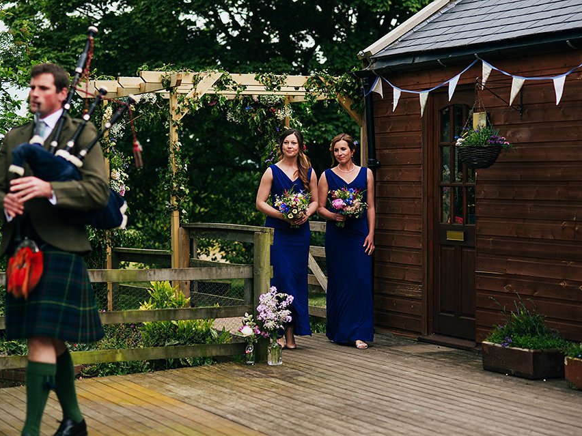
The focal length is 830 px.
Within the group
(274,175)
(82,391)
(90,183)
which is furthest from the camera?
(274,175)

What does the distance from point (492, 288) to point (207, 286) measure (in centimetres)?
383

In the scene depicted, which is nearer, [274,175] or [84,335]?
[84,335]

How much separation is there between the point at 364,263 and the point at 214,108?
3.33m

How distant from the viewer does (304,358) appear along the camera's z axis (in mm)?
7123

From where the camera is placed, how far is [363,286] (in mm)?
7875

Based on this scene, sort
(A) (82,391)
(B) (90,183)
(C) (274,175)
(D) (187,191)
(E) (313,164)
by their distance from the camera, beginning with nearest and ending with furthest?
(B) (90,183), (A) (82,391), (C) (274,175), (D) (187,191), (E) (313,164)

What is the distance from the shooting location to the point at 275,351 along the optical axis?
6761 mm

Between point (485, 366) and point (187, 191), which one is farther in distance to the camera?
point (187, 191)

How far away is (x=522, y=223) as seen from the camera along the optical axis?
711cm

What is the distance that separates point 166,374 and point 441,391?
2.11m

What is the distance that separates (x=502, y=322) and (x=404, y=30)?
3347 mm

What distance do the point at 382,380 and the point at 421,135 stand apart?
288cm

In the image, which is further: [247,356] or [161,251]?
[161,251]

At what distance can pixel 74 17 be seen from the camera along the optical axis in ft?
59.2

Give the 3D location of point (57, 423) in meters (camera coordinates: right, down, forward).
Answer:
(-1.40, 1.23, 4.95)

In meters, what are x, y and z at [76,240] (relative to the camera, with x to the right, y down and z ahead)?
(-1.10, 0.12, 4.24)

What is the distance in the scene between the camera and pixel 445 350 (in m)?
7.64

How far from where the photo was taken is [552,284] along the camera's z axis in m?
6.84

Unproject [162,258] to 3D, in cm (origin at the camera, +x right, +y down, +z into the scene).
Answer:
(-152, 48, 974)

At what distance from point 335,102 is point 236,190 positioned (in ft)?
10.5

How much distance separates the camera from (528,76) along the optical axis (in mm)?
7096

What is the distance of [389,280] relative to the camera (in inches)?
338
